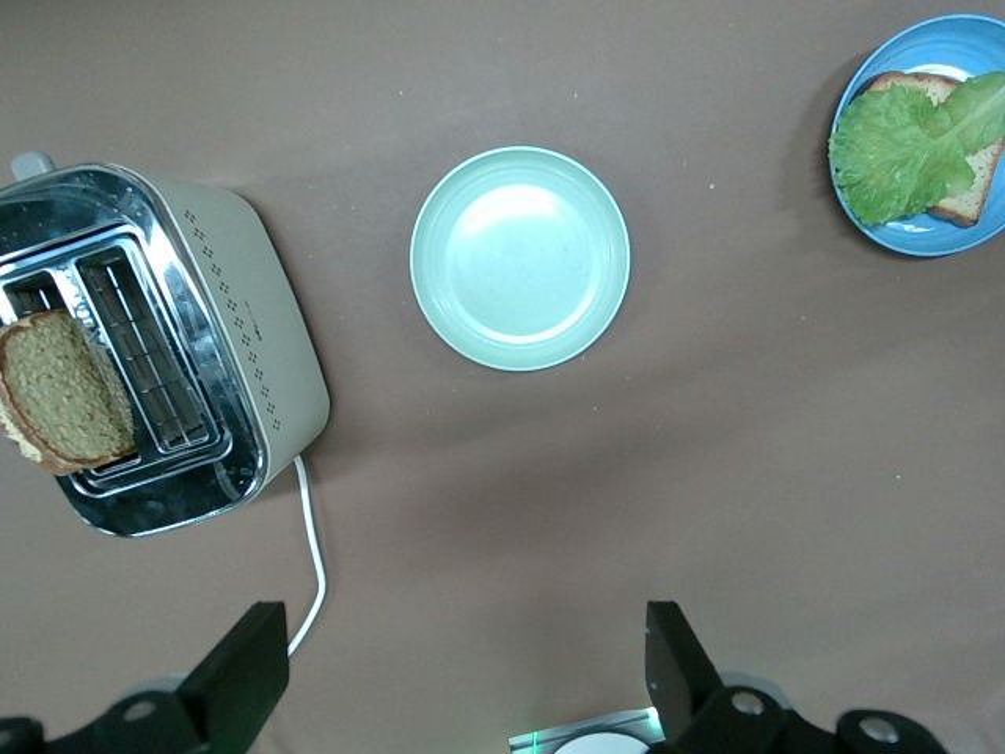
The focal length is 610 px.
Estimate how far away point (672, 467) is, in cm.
61.8
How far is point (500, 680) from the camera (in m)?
0.669
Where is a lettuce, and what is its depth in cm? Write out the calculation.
Position in the image: (902, 148)
Edges: (912, 89), (934, 203)
Size in pixels = √((934 - 912)² + (203 - 89)²) = 116 px
Actual size ≈ 9.8 cm
Depth = focal length · actual size / size in pixels = 610 · 9.8 / 116 = 51.5 cm
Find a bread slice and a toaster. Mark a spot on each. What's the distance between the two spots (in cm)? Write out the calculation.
Bread slice: pixel (65, 401), depth ≈ 39.7 cm
Toaster: pixel (168, 275), depth ≈ 39.7 cm
Gap in the image plane ≈ 10.7 cm
Depth gap = 39.7 - 39.7 = 0.0 cm
Distance = √(gap in the image plane² + depth gap²) = √(10.7² + 0.0²) = 10.7 cm
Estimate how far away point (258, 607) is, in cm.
14.6
